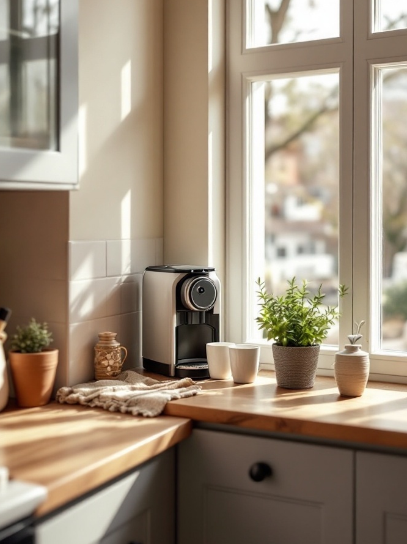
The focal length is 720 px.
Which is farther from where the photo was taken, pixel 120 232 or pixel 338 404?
pixel 120 232

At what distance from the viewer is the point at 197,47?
2.48 metres

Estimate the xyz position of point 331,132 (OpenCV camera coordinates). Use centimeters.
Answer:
(77, -84, 430)

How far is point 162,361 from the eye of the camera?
2.28 m

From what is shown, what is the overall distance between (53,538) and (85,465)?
15 cm

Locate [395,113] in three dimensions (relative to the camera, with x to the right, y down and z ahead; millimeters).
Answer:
(935, -770, 3484)

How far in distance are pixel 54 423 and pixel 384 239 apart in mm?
1236

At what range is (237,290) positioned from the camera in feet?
8.44

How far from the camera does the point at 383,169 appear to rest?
7.76 ft

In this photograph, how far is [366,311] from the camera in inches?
92.5

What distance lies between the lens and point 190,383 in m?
2.13

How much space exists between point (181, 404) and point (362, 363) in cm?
53

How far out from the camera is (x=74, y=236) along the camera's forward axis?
6.89 ft

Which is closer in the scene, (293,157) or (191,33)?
(191,33)

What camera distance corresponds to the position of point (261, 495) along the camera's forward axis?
1.84 meters

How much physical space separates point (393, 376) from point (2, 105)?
1.45m

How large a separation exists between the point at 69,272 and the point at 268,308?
61 centimetres

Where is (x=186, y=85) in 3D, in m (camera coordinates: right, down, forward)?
(-0.06, -0.65, 2.51)

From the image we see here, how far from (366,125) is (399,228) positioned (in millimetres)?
2881

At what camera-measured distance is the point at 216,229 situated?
254 cm

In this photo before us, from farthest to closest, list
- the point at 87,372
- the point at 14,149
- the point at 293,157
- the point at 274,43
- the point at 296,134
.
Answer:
the point at 293,157 → the point at 296,134 → the point at 274,43 → the point at 87,372 → the point at 14,149

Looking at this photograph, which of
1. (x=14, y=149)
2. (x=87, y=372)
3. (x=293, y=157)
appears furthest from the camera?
(x=293, y=157)

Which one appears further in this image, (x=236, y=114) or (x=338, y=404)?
(x=236, y=114)
